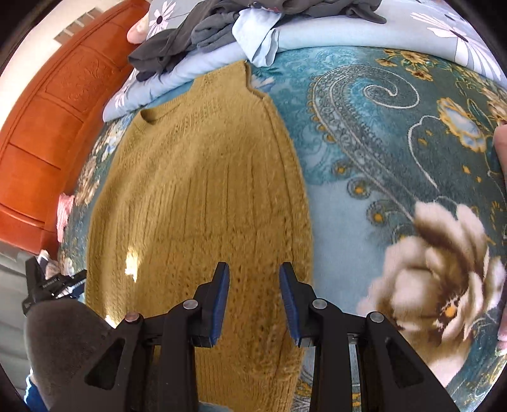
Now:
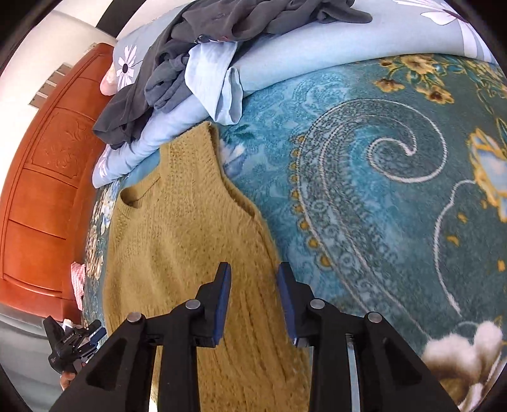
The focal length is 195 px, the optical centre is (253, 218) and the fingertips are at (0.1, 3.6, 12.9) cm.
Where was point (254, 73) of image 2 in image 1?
[290, 37]
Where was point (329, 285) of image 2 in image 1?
[333, 152]
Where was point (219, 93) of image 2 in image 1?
[259, 44]
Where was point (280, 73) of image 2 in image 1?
[309, 42]
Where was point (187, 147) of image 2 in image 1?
[221, 76]
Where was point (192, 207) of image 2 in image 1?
[215, 116]
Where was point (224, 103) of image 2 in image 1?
[261, 51]
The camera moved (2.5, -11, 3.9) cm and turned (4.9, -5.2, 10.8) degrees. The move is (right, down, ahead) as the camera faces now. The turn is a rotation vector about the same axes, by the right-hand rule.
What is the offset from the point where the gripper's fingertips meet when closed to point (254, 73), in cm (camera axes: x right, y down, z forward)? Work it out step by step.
Match in image 1: (290, 37)
Lens distortion: large, but it has little effect on this depth
Without the rotation = (290, 37) rotated by (-4.9, 5.2, -10.8) degrees = (274, 59)
Shift in x = 274 - 254 = 20 px
Pixels from centre = 274 - 253 = 21 px
Depth = (focal length * move right - pixels from centre * move ahead) / shift = (195 * 2.5 - 21 * 3.9) / 20 = (487.5 - 81.9) / 20 = 405.6 / 20 = 20.3 cm
Right of the camera: about 0.2 cm
Down from the camera: about -19.0 cm
Offset = (right, down, depth) - fingertips = (0.2, -19.0, 20.3) - (0.1, 3.6, 12.9) = (0.1, -22.6, 7.4) cm
Between the fingers? no
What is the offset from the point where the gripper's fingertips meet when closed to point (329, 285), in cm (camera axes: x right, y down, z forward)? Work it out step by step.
Match in image 1: (333, 152)
Lens distortion: too large to triangulate
Estimated depth: about 12.5 cm
Right of the camera: about 5.4 cm
Down from the camera: about 4.8 cm
Offset = (right, down, depth) - fingertips = (5.4, 4.8, 12.5) - (0.1, 3.6, 12.9) = (5.3, 1.2, -0.4) cm
Between the fingers? no
